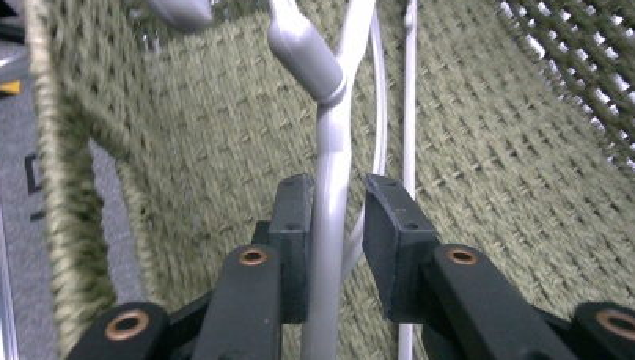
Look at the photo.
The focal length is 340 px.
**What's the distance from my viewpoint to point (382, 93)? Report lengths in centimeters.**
22.1

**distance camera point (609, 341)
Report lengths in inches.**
2.0

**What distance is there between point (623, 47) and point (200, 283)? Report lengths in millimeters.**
251

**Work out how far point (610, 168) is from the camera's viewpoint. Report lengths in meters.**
0.203

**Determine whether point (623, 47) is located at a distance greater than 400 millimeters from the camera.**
No.

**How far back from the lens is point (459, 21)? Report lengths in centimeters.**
24.3

